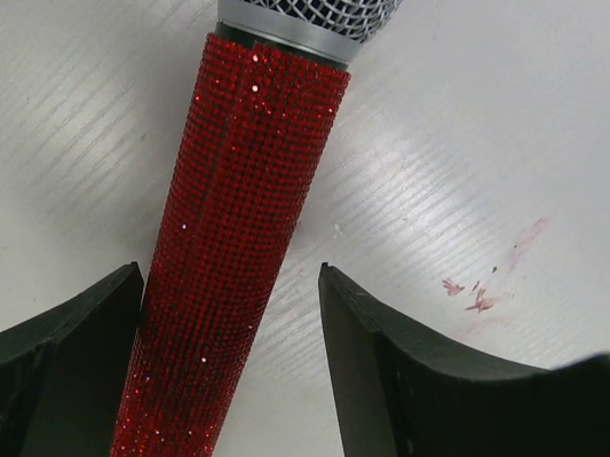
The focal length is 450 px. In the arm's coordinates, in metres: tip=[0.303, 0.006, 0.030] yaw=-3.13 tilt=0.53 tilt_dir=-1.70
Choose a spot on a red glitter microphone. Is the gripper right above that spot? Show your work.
Red glitter microphone: at (246, 203)
Where the gripper would land: (229, 276)
Offset right in the image ≈ 0.004 m
Offset up in the image ≈ 0.034 m
Image right, in the arm's axes = (cos(yaw), sin(yaw)) = (cos(-3.13), sin(-3.13)) = (-1.000, -0.012)
Image up, in the arm's axes = (-sin(yaw), cos(yaw)) = (0.012, -1.000)
Move = offset right × image right + offset up × image up = 0.004 × (-1.000, -0.012) + 0.034 × (0.012, -1.000) = (-0.004, -0.034) m
New position = tip + move = (0.303, 0.006) + (-0.004, -0.034) = (0.299, -0.028) m
Length of the move = √((-0.004)² + (-0.034)²) = 0.034 m
Lined up (within 0.02 m)? 0.034 ≥ 0.02, so no
